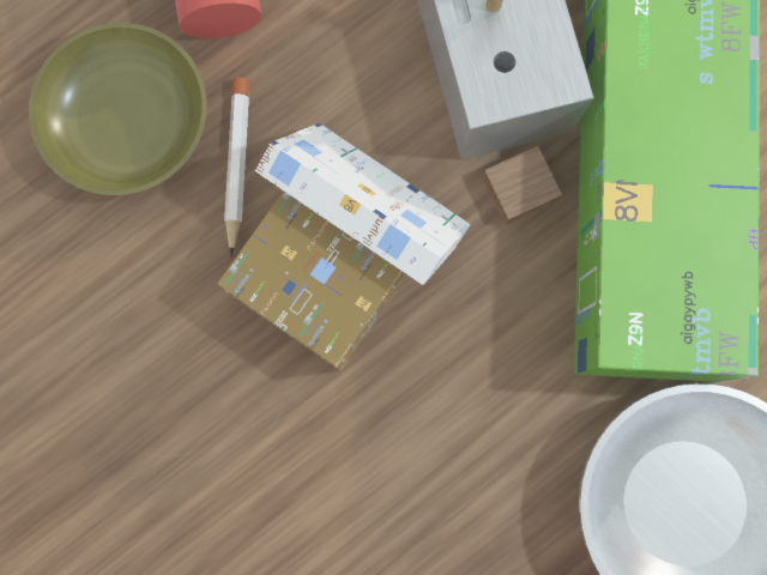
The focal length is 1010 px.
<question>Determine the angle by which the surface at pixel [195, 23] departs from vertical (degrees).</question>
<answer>0°</answer>
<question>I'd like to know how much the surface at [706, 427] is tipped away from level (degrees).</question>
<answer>33°</answer>
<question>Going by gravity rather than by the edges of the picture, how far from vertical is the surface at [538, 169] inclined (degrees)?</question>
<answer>90°</answer>
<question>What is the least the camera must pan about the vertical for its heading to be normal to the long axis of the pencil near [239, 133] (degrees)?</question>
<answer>88°</answer>
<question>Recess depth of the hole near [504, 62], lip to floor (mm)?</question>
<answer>24 mm</answer>
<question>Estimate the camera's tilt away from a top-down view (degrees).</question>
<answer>8°</answer>
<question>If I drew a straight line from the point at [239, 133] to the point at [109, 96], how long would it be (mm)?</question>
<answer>87 mm</answer>
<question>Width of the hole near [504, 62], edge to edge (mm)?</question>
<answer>13 mm</answer>
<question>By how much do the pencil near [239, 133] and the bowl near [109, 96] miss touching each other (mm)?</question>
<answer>19 mm</answer>
